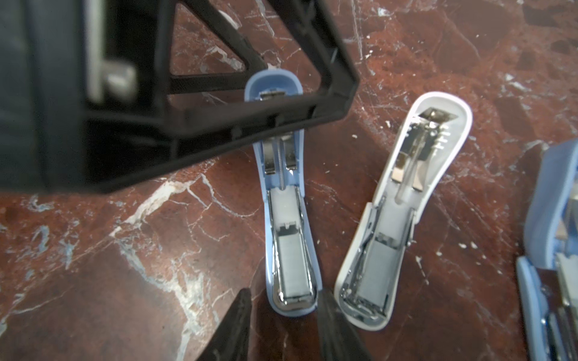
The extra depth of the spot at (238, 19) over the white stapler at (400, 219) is 3.0 inches.
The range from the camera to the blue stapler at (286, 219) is 4.3 inches.
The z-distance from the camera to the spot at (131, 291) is 4.4 inches.
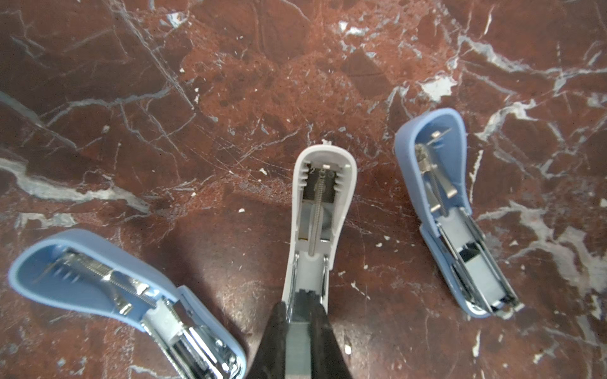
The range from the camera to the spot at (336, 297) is 4.9 inches.
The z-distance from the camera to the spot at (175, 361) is 4.2 inches.
